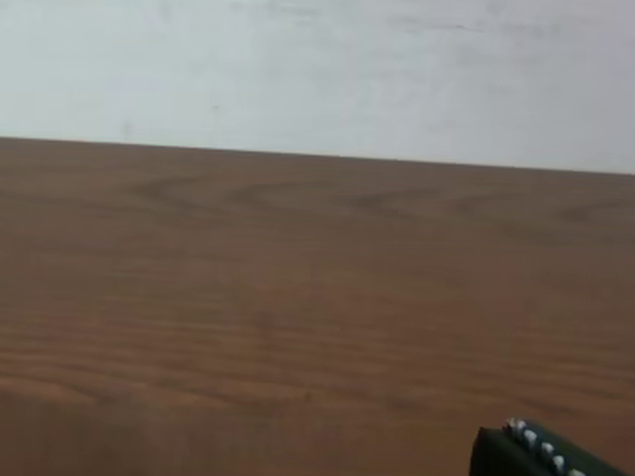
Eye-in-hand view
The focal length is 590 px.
Query: How far is it from the spot at <528, 179> over to the spot at <141, 298> (m)? Number only.
Result: 0.442
Query: Estimate depth: the spot at <6, 261>. Give it in m. Number only.
Result: 0.388
Query: I'm trying to tell which is farther from the camera, the spot at <218, 327> or the spot at <250, 95>.
Result: spot at <250, 95>
Query: Compute the depth of the spot at <528, 179> in camera coordinates. Give it in m. Number only.
Result: 0.655
